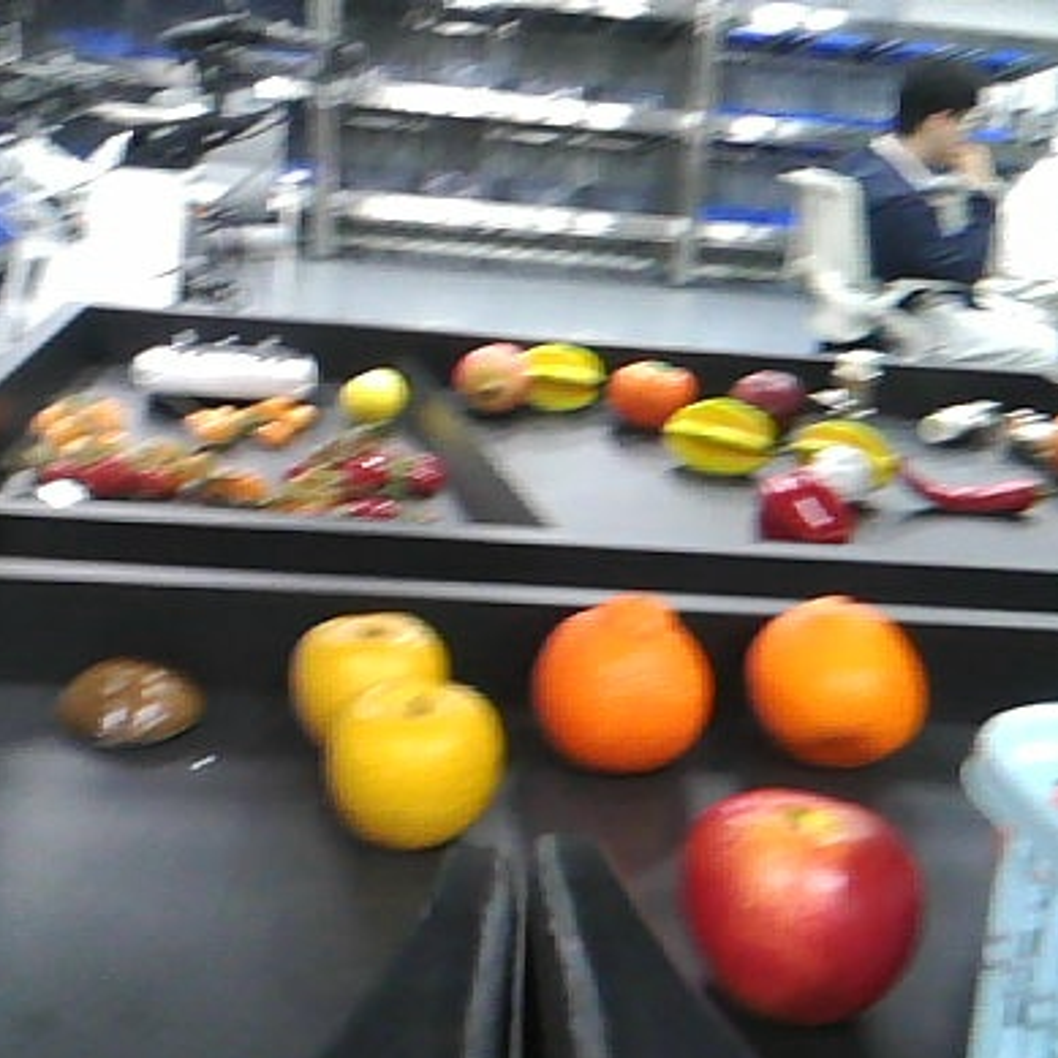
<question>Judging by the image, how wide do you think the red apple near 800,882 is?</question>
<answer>Roughly 96mm.</answer>
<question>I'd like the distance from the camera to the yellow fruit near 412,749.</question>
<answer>Around 639mm.</answer>
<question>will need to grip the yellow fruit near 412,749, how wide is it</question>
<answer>Something like 89mm.</answer>
